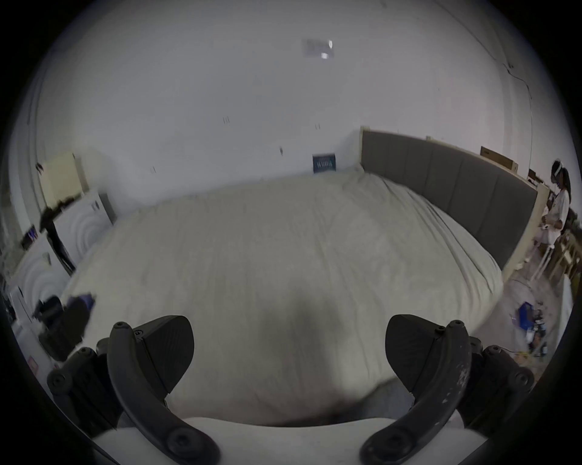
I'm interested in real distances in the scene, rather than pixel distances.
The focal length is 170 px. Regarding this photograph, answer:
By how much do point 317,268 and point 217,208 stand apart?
591mm

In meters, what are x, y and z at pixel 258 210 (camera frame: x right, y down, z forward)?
(-0.139, -0.096, 0.721)

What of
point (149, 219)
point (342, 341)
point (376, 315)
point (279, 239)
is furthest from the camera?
point (149, 219)

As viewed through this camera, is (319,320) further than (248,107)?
No

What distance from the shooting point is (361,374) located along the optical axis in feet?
0.724

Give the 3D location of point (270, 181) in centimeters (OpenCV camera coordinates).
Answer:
(-12.9, -32.3, 104.7)

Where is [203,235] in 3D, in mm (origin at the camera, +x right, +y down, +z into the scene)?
(-335, 7, 601)

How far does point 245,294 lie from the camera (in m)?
0.383

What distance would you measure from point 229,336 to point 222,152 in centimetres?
110.4

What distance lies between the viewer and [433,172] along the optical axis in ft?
1.730

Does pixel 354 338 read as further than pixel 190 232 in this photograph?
No

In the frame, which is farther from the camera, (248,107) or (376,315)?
(248,107)

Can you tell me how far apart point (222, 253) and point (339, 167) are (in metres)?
1.091

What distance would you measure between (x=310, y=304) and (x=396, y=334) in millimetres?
299

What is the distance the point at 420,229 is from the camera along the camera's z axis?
492 millimetres

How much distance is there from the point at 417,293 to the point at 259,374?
389 millimetres

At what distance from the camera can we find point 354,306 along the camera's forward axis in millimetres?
335

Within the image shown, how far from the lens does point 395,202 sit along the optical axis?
65.5cm

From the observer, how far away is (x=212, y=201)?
0.877 m

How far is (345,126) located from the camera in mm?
1061

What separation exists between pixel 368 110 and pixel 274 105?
701 millimetres

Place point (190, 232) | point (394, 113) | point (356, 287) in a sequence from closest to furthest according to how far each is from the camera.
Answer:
point (356, 287) < point (190, 232) < point (394, 113)

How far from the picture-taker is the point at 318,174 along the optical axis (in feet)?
3.554
